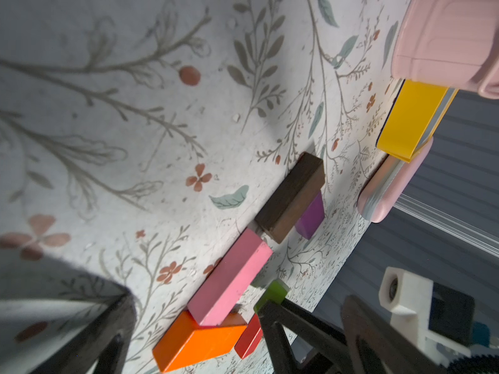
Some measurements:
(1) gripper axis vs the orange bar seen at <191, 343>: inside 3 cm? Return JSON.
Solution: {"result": false}
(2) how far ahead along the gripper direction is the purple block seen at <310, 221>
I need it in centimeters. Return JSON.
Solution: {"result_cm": 9.0}
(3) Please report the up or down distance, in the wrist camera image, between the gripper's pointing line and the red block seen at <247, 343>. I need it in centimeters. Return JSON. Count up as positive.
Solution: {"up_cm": -16.3}
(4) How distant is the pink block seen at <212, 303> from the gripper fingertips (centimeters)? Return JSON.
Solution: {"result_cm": 3.9}
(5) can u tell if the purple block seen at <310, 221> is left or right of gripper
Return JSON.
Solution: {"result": "right"}
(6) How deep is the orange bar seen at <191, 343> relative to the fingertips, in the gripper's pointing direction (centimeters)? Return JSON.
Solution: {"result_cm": 1.1}
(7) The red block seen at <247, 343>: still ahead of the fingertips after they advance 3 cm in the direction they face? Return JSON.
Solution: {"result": true}
